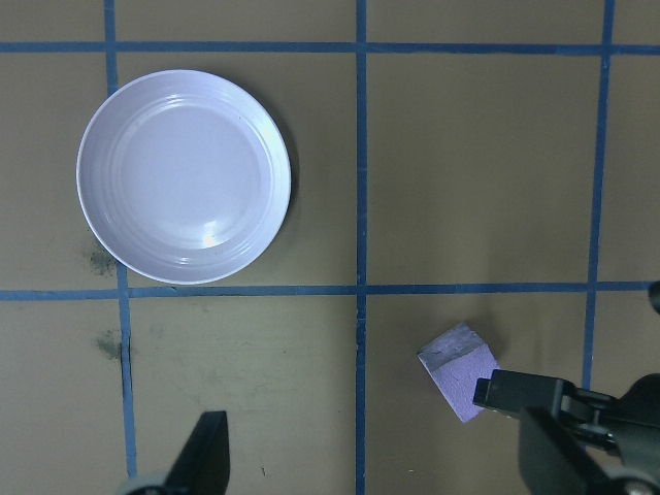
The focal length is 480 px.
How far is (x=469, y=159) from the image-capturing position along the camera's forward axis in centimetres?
47.7

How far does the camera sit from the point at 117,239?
0.458 metres

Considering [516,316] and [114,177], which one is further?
[516,316]

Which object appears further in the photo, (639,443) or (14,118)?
(14,118)

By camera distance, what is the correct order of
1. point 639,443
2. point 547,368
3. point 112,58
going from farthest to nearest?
point 547,368
point 112,58
point 639,443

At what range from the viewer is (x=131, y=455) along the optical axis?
498 mm

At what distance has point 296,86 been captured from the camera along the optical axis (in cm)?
46.5

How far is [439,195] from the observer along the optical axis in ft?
1.575

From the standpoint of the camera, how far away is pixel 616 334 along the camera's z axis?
0.500 metres

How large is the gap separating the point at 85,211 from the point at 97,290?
0.276ft

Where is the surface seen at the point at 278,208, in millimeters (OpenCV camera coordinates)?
(-55, -34, 458)

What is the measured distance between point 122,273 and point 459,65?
394 millimetres

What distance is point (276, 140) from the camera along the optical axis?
0.450 metres

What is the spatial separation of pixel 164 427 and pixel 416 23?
0.481m

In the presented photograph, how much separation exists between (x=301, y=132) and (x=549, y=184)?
10.02 inches

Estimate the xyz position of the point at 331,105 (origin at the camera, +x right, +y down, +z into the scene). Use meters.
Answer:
(-0.004, -0.136, 0.468)

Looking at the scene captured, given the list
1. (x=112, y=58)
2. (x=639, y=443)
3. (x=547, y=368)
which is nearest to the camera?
(x=639, y=443)

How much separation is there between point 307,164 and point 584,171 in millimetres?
279

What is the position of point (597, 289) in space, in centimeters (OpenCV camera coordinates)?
(27.2, 4.7, 49.5)

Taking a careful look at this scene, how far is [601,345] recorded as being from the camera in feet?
1.644

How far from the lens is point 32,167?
1.526 ft

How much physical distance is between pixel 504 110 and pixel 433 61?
8.6 cm

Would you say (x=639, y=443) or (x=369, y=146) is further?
(x=369, y=146)
